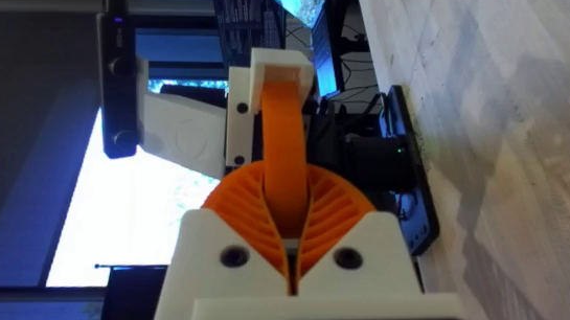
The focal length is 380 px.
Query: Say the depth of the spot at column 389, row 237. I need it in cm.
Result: 12.1 centimetres
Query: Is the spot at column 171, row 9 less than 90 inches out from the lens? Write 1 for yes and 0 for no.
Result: 0
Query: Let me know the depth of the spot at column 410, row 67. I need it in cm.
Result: 43.9 centimetres
